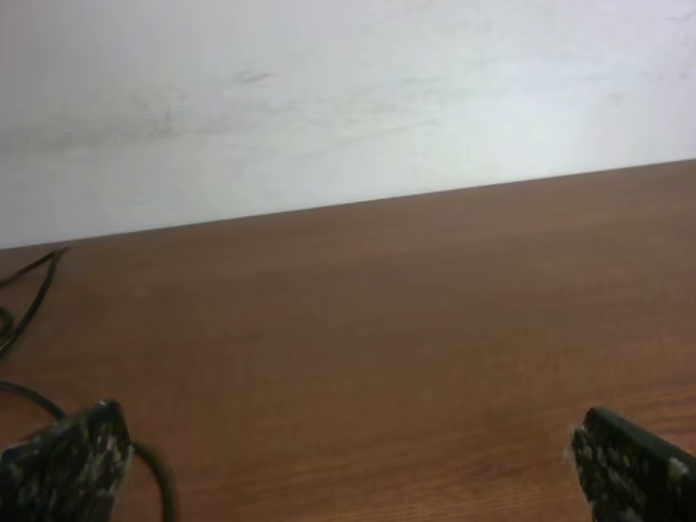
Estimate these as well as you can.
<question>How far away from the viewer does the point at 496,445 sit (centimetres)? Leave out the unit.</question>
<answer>28.5</answer>
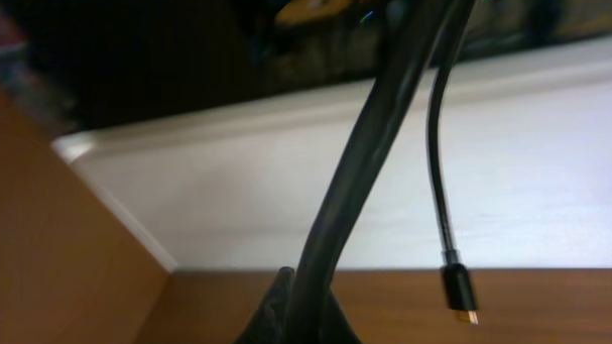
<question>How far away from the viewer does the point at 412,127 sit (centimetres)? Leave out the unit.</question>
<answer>45.7</answer>
